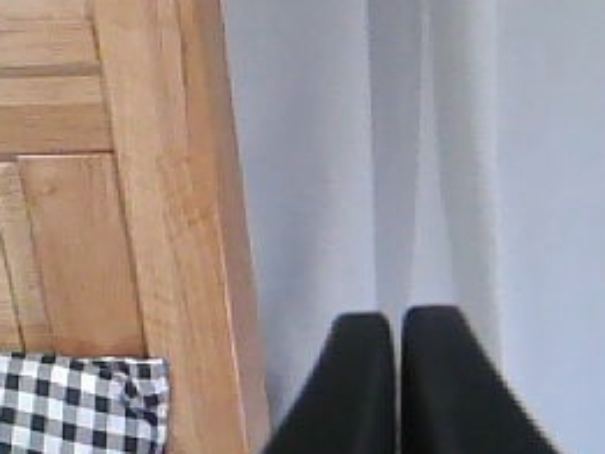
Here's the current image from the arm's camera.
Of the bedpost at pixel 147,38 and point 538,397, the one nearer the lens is the bedpost at pixel 147,38.
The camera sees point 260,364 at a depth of 81.0 cm.
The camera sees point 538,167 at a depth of 75.4 cm.
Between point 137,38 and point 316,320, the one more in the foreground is point 137,38.
